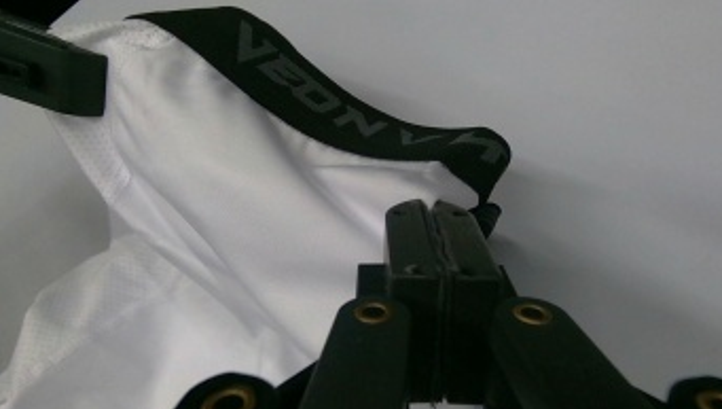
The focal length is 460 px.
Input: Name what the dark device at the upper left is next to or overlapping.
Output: the white garment
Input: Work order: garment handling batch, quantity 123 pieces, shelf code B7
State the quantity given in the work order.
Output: 123 pieces
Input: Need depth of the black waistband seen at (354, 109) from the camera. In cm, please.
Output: 16.4 centimeters
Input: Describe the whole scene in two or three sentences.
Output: A white garment with a black elastic band along its edge is seen against a plain pale grey background. A black gripper with brass-coloured rings at its joints reaches in from the bottom, and another dark device is at the upper left, over the garment's edge.
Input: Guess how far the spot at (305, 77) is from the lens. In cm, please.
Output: 16.8 centimeters
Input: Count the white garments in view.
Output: one
